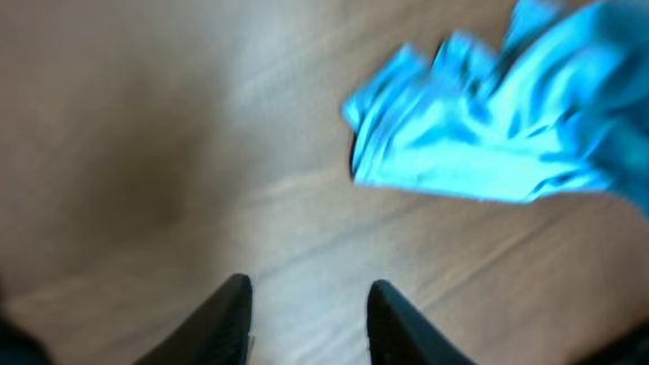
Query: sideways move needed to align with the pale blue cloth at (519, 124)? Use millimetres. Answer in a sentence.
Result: Relative to the jaws, the side-to-side position of the pale blue cloth at (519, 124) is 191 millimetres to the right.
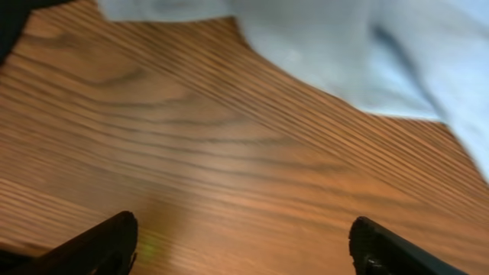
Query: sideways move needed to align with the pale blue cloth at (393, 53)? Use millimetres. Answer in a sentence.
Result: Relative to the jaws, the side-to-side position of the pale blue cloth at (393, 53) is 79 millimetres to the right.
